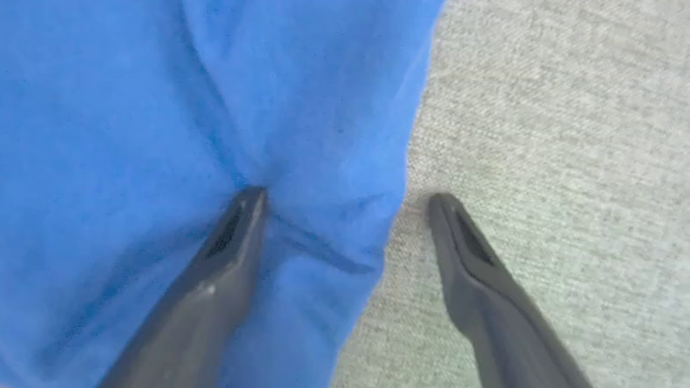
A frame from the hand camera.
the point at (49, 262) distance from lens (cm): 9.7
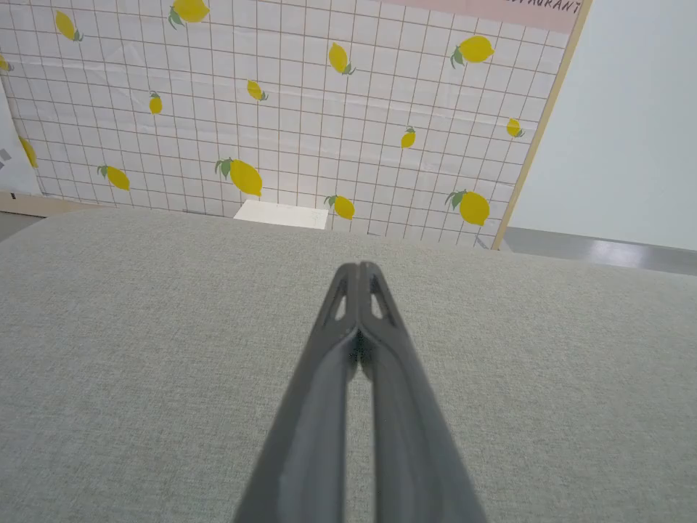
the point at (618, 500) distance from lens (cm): 19.2
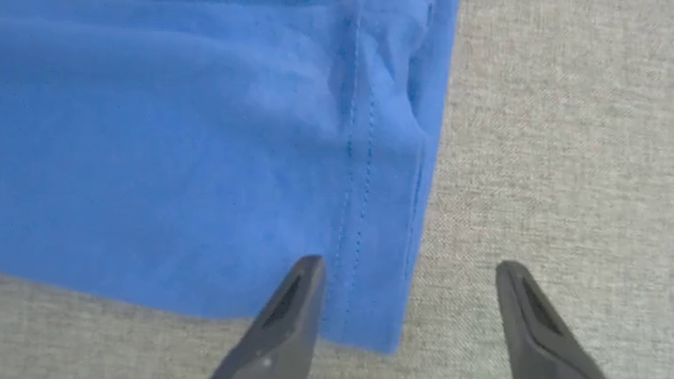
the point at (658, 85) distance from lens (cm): 12.6
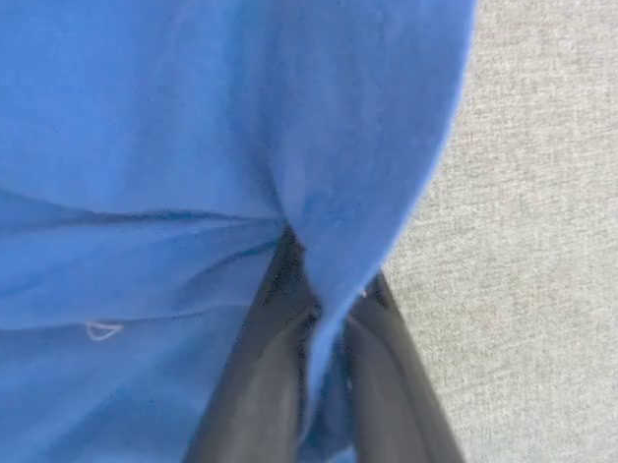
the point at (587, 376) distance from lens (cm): 17.5
